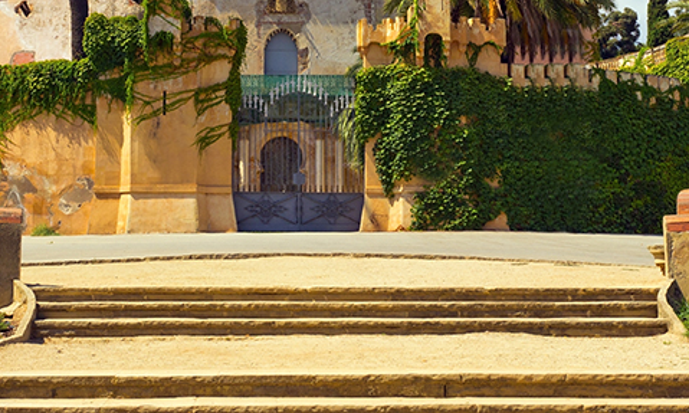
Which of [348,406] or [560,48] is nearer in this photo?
[348,406]

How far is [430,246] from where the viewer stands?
50.8ft

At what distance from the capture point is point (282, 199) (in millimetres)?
20463

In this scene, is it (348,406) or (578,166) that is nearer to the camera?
(348,406)

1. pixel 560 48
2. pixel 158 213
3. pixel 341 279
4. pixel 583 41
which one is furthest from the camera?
pixel 583 41

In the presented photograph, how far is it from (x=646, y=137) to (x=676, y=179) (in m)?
1.26

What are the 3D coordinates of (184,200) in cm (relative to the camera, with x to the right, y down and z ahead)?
(-340, -13, 1961)

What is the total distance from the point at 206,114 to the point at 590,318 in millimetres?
12400

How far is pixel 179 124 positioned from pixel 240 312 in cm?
1134

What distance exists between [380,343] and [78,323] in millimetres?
2835

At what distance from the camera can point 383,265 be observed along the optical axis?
41.2 ft

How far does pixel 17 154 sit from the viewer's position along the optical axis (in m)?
21.1

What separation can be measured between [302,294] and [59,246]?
7.26 m

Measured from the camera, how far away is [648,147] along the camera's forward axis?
22.9 metres

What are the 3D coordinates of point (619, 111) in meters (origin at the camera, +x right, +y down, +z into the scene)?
(6.65, -2.33, 22.69)

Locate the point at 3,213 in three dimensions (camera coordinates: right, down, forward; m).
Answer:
(-3.47, 0.07, 9.29)

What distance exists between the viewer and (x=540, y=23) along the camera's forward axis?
25878 mm

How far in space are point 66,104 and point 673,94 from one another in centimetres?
1483

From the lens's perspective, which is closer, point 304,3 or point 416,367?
point 416,367

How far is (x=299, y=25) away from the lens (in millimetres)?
37787

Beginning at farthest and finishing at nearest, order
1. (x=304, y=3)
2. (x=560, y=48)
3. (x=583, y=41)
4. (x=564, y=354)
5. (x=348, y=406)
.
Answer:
(x=304, y=3), (x=583, y=41), (x=560, y=48), (x=564, y=354), (x=348, y=406)

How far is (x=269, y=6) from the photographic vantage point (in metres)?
37.8

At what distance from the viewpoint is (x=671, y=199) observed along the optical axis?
22944 millimetres
